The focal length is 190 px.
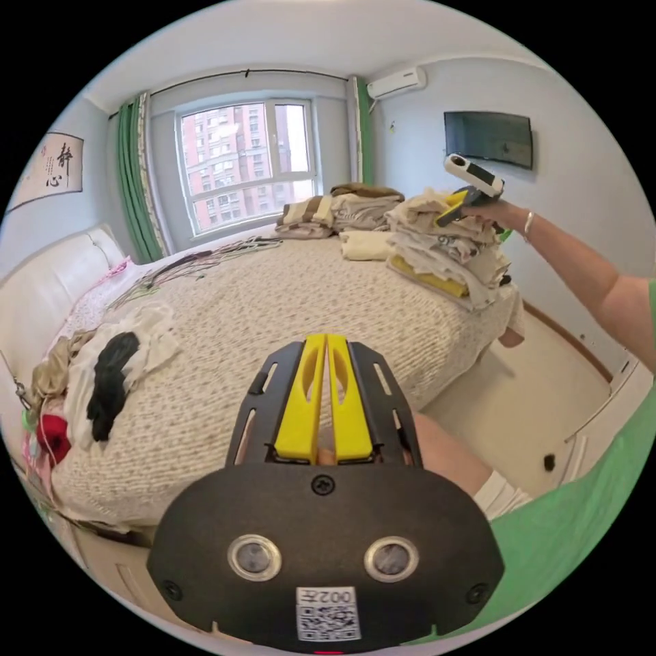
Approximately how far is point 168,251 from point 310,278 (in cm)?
207.6

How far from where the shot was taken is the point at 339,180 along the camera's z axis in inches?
86.57

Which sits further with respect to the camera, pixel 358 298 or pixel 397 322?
pixel 358 298

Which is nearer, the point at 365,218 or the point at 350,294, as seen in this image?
the point at 350,294

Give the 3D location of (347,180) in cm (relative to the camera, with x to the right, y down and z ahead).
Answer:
(23.8, -220.1, 222.7)

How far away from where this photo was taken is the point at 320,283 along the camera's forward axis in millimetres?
572

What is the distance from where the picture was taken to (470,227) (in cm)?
35.3

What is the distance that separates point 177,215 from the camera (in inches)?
60.20

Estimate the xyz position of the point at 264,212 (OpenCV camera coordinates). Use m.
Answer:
(-0.877, -1.627, 2.191)

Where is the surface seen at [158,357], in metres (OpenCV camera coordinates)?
(-0.390, 0.049, 0.334)

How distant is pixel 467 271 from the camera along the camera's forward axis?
0.41 m

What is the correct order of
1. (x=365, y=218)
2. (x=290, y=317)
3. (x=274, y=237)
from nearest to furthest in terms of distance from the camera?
(x=290, y=317) < (x=365, y=218) < (x=274, y=237)

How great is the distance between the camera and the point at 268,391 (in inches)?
3.19

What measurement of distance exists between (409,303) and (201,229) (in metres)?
2.58

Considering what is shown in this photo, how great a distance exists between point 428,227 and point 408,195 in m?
2.23

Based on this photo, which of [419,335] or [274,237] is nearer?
[419,335]

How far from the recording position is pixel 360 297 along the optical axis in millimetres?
498

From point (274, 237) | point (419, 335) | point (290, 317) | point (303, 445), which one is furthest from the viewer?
point (274, 237)

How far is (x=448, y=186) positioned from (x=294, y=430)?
8.147ft

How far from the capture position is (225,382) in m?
0.31

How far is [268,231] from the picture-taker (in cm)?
117.1

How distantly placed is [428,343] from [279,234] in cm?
105.1
